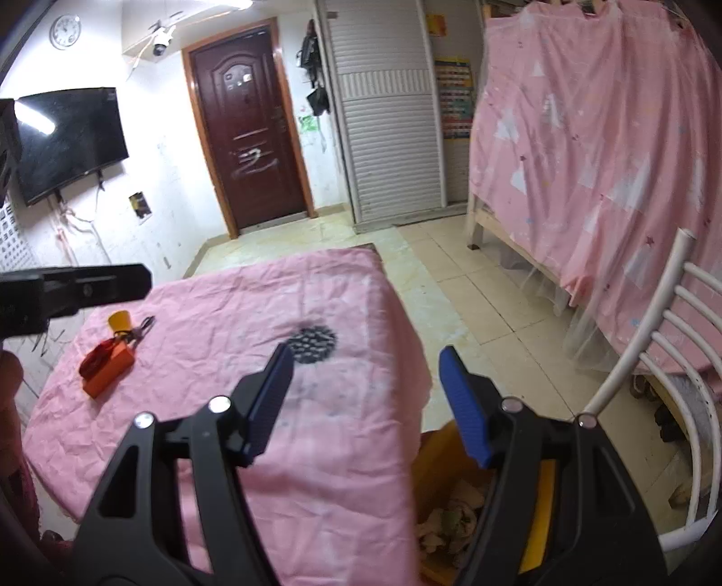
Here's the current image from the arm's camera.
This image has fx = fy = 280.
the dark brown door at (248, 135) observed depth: 2.14 meters.
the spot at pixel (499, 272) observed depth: 1.50 meters.
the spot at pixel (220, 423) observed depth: 0.06 meters.
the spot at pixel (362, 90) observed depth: 1.56 meters.
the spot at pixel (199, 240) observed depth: 2.34 meters.
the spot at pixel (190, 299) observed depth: 0.34 meters.
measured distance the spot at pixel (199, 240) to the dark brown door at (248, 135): 1.10 meters.
